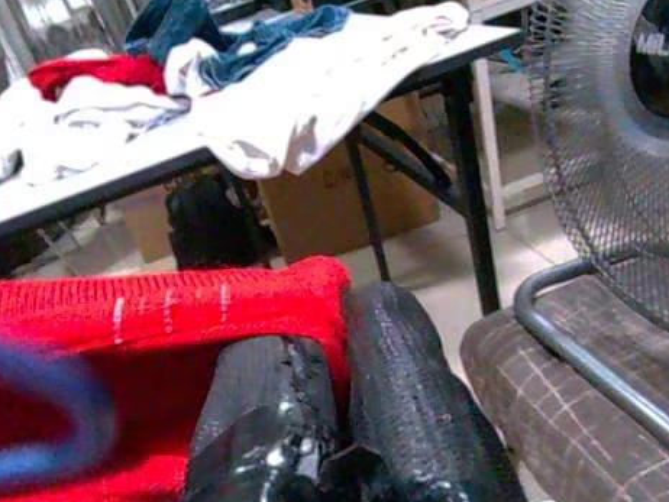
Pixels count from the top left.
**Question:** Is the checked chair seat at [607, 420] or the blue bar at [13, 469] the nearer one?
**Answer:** The blue bar.

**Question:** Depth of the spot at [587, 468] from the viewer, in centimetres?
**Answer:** 53.4 cm.

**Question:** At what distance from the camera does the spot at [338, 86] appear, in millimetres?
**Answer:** 679 mm.

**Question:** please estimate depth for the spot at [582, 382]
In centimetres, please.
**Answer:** 59.0 cm.

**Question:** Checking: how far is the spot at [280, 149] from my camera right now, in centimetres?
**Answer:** 64.0 cm.

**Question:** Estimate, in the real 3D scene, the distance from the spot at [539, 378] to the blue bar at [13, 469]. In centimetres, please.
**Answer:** 60.1 cm.

